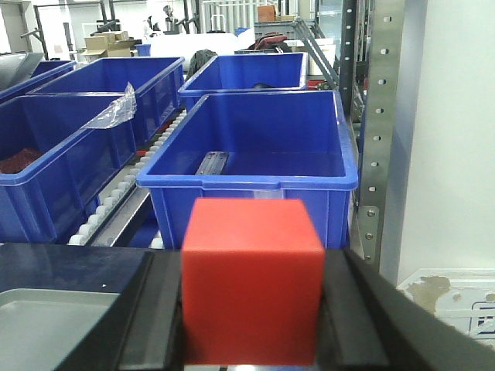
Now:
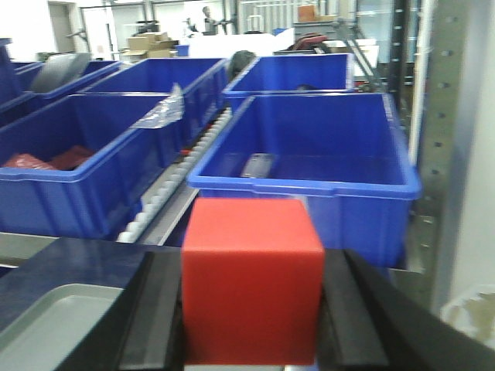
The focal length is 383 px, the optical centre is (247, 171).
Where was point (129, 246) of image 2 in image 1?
[80, 248]
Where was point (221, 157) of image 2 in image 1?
[173, 155]
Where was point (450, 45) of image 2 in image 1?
[388, 43]
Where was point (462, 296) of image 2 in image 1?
[407, 281]
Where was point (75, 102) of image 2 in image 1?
[24, 103]
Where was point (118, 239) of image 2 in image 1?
[69, 243]
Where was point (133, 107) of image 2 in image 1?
[85, 107]
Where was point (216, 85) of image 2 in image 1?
[174, 84]
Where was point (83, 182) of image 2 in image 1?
[28, 184]
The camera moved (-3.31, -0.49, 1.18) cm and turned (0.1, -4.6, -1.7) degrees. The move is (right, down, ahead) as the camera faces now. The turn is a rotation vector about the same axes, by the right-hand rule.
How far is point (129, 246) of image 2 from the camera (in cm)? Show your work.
Same point in image 1: (80, 248)
Lens distortion: small
Corrected for the turn = (80, 248) rotated by (-0.1, 4.6, 1.7) degrees = (113, 242)
Parallax in x = 113 - 129 = -16 px
Pixels from centre = 113 - 247 = -134 px
Depth = (focal length * move right - pixels from centre * move ahead) / parallax = (383 * (-3.31) - (-134) * 1.18) / (-16) = (-1267.73 - (-158.12)) / (-16) = -1109.61 / (-16) = 69.4 cm
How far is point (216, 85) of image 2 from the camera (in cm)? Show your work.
Same point in image 1: (174, 84)
Lens distortion: small
Corrected for the turn = (174, 84) rotated by (-0.1, 4.6, 1.7) degrees = (208, 84)
Parallax in x = 208 - 216 = -8 px, too small to triangulate
Depth by eye: about 140.1 cm
